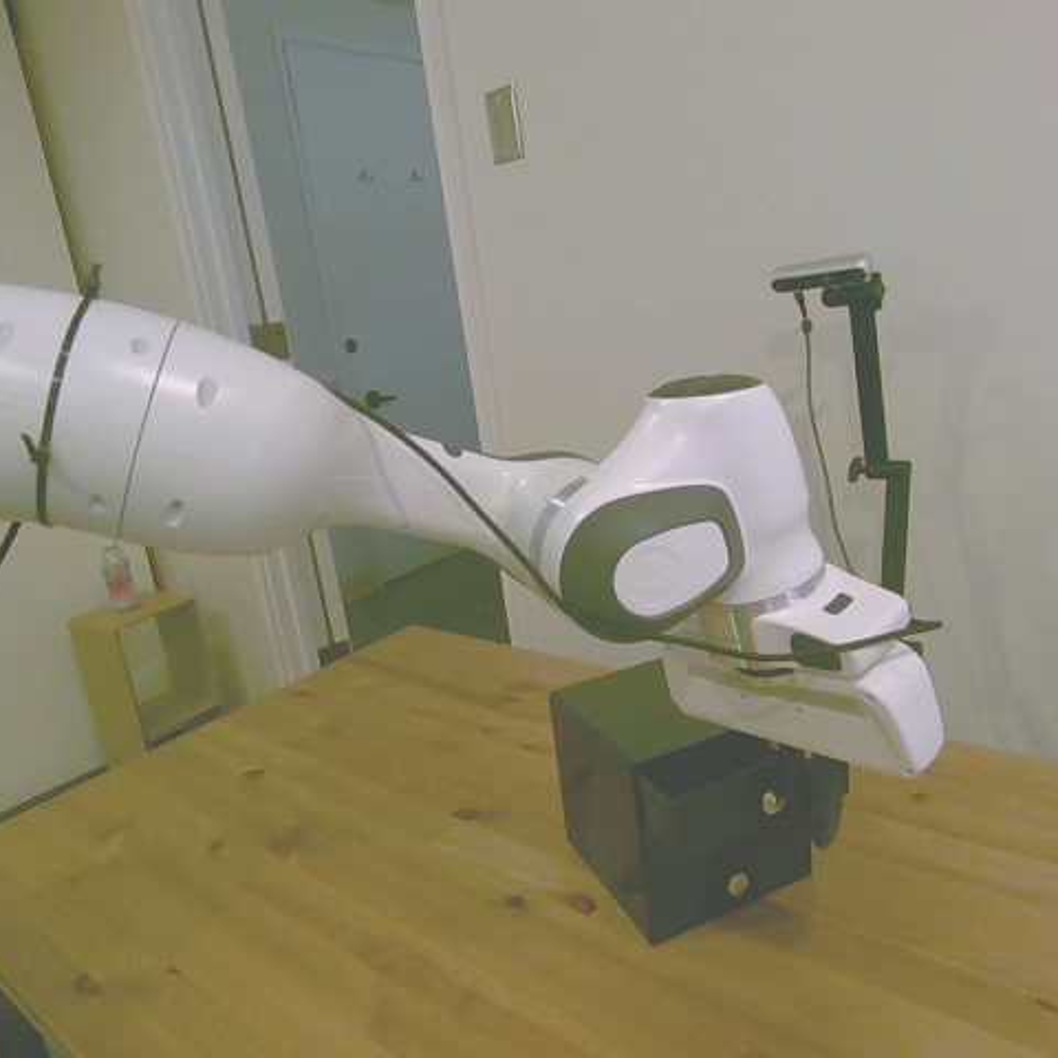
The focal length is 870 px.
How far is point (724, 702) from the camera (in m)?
0.610
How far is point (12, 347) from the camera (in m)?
0.353
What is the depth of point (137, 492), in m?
0.376
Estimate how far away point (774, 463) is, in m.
0.494
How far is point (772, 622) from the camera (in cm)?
51.3
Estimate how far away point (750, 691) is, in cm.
58.4
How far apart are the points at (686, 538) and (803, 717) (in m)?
0.170
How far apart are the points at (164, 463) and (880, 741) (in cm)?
41.8
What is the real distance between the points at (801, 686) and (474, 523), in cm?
23.2
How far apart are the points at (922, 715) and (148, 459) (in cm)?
42.9
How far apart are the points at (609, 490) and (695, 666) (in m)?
0.201
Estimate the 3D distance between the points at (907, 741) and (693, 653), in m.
0.158
